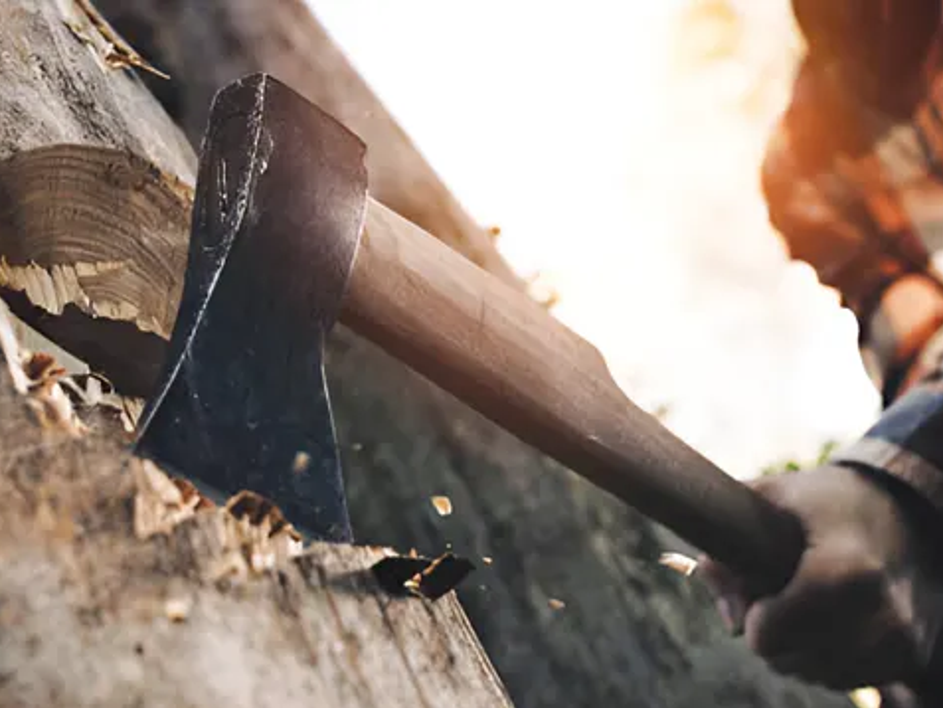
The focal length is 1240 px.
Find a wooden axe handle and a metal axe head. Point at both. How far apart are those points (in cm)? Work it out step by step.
Wooden axe handle: at (554, 394), depth ~ 60.0 cm
Metal axe head: at (263, 307), depth ~ 47.5 cm
Gap in the image plane ~ 14.1 cm
Depth gap = 60.0 - 47.5 = 12.5 cm
Straight-line distance = sqrt(gap in the image plane**2 + depth gap**2) = sqrt(14.1**2 + 12.5**2) = 18.8 cm
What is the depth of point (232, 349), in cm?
46.2
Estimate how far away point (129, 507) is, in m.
0.379
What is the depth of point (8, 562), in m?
0.367
